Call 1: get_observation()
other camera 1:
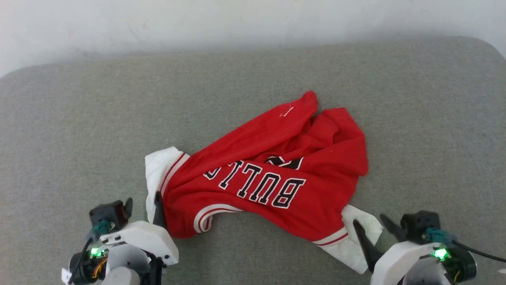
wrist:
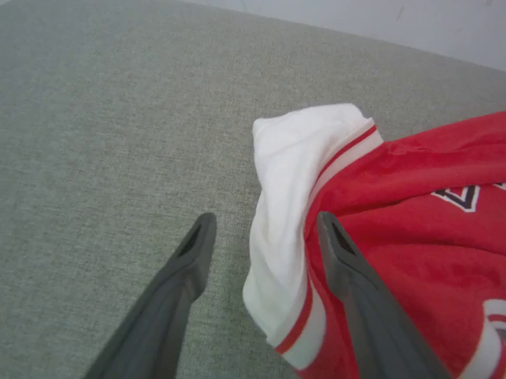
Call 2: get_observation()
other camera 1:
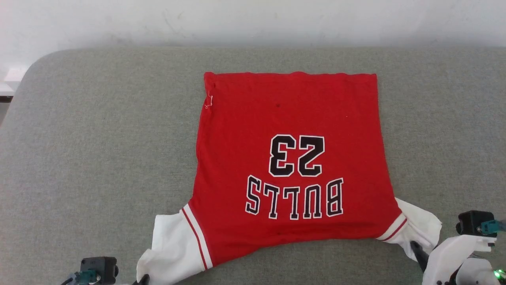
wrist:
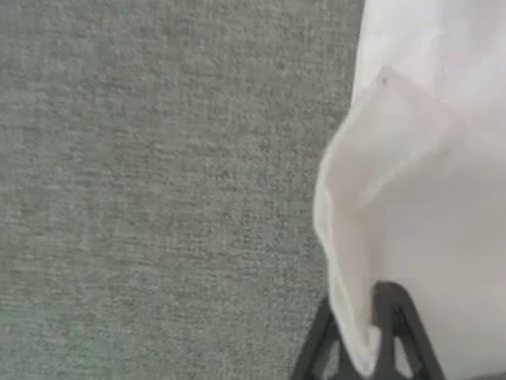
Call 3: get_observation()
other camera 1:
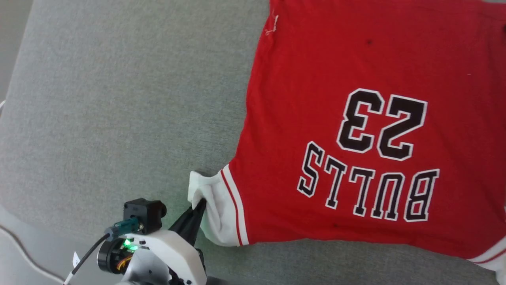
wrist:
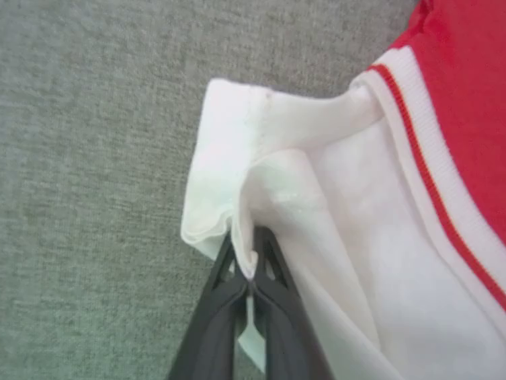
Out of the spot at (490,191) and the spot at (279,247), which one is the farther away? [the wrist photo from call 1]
The spot at (490,191)

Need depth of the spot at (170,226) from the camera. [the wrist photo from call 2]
0.137 meters

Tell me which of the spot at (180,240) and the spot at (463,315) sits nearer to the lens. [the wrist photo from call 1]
The spot at (463,315)

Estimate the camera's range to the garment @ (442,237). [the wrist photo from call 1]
0.118 meters

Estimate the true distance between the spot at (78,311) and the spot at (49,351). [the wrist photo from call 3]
0.014 meters

